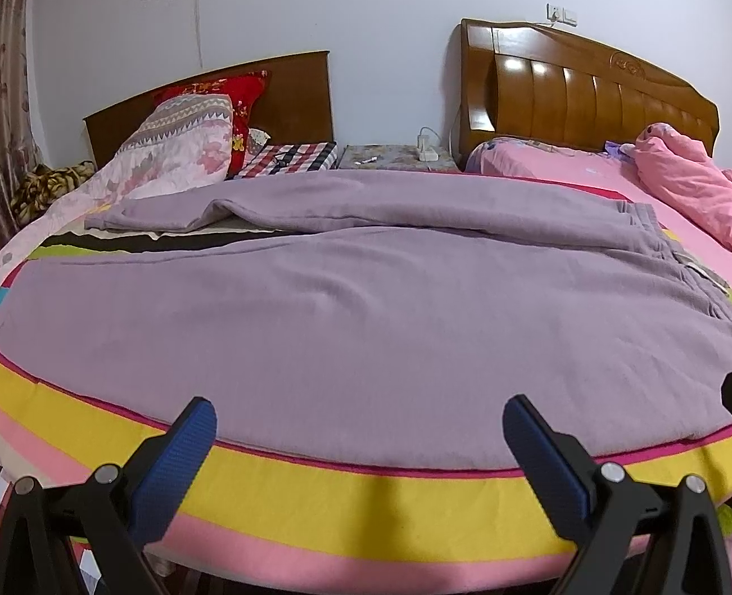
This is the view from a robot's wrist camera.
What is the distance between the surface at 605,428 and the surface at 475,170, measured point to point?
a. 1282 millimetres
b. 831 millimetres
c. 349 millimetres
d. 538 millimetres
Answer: a
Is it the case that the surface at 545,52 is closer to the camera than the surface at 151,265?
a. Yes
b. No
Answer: b
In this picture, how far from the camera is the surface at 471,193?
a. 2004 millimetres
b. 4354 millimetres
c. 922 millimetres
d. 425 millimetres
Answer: d
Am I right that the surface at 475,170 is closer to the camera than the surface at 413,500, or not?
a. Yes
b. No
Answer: b
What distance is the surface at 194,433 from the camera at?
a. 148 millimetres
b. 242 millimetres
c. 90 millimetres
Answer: c
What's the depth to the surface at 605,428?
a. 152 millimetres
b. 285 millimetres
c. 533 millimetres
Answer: a
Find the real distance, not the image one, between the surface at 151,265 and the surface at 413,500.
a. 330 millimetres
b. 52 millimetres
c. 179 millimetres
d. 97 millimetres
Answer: a
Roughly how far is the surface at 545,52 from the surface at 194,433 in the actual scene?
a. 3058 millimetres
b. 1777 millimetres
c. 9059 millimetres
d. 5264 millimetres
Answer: b
